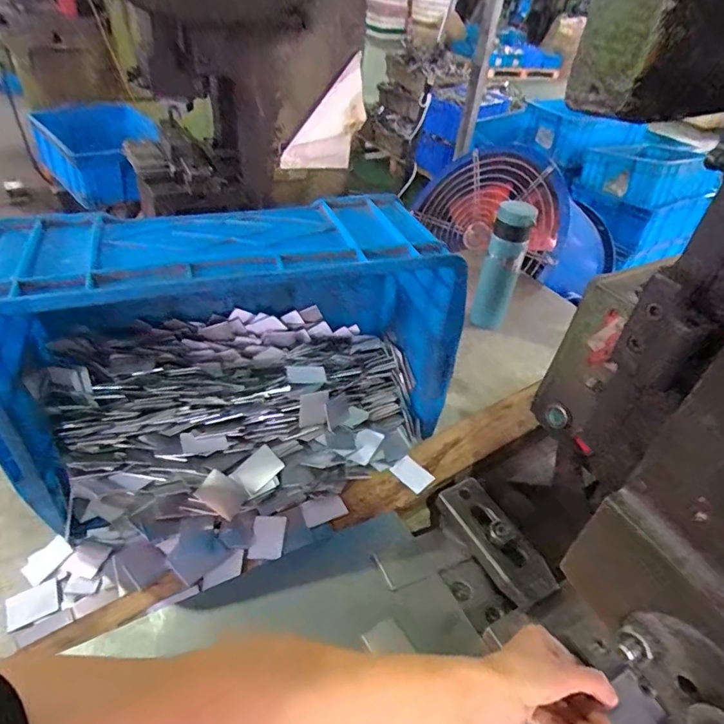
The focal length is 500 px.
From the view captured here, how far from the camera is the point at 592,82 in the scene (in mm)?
163

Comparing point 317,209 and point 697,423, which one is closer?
point 697,423

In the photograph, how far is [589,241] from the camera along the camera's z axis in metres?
1.078

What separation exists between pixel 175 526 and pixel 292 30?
1044 mm

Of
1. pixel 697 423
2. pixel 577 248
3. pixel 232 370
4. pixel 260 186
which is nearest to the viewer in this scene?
pixel 697 423

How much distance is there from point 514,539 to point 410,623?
0.419ft

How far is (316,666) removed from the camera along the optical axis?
0.994 feet

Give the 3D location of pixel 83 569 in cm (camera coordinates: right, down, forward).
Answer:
(-28.8, 21.5, 51.5)

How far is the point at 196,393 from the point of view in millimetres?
574

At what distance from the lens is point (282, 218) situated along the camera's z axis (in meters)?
0.524

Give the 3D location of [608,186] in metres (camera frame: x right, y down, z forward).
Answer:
(0.901, -0.642, 1.819)

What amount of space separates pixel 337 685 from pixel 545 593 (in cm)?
24.3

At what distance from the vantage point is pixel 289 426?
0.586 metres

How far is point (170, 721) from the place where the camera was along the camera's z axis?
0.265m

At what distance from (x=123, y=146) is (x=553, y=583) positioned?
1.503 m

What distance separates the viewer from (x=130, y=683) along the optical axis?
0.262 metres

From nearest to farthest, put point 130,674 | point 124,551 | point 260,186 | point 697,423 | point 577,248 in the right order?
point 697,423
point 130,674
point 124,551
point 577,248
point 260,186

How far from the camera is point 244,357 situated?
2.087 feet

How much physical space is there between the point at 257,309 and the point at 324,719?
451mm

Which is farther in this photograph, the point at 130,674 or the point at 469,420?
the point at 469,420

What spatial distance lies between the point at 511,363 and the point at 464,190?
0.606 metres

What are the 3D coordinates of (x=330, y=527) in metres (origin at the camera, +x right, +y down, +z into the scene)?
(-0.035, 0.182, 0.549)
